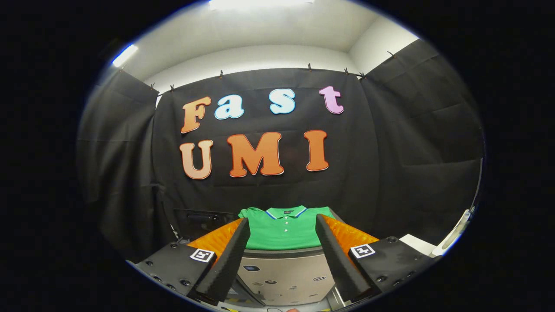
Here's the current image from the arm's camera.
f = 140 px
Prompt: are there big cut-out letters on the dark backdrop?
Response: yes, there are

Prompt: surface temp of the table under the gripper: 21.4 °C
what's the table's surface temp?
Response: 21.4 °C

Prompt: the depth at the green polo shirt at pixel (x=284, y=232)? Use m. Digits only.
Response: 0.382

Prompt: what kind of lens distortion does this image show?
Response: strong fisheye, with black corners

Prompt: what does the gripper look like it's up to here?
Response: It seems to be about to handle or fold a piece of clothing.

